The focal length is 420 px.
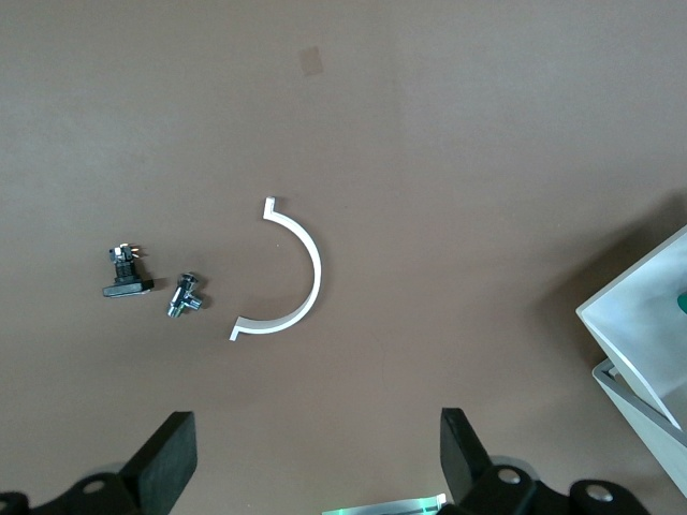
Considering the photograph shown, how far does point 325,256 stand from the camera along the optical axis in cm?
54.0

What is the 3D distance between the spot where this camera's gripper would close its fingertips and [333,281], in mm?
386

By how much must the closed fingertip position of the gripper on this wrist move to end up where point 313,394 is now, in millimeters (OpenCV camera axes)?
(-36, 125, 424)

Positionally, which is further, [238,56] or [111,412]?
[111,412]

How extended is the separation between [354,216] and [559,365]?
366 millimetres

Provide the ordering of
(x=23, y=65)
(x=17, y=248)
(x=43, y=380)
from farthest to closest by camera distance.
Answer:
1. (x=43, y=380)
2. (x=17, y=248)
3. (x=23, y=65)

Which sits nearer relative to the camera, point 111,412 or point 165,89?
point 165,89

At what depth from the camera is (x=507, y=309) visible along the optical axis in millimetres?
569

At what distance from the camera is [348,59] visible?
19.01 inches

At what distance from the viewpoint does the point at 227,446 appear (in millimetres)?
603

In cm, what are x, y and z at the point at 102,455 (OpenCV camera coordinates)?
(-35.5, 28.1, 59.9)

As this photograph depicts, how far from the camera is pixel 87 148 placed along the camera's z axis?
49.6 cm

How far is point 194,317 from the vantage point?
553mm

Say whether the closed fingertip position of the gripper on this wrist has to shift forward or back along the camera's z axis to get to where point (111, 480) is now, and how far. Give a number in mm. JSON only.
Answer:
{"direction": "back", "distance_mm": 58}

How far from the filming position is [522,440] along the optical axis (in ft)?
2.036

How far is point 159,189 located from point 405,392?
426mm

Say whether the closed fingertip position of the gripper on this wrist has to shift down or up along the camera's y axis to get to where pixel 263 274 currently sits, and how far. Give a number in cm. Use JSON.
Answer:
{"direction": "up", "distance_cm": 4.7}

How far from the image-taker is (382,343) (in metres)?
0.573

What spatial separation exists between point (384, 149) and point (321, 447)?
0.432 meters

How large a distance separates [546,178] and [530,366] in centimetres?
26.4

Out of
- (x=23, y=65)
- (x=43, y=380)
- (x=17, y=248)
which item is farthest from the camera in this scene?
(x=43, y=380)

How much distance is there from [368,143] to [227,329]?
0.306m

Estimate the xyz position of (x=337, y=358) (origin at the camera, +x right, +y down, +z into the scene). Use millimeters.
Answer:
(-13, 134, 576)

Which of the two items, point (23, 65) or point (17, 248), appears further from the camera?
point (17, 248)

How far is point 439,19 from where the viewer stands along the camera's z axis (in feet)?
1.562

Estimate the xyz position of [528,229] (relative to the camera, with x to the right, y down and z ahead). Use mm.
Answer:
(238, -43, 542)

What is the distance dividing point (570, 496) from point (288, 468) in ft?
1.940
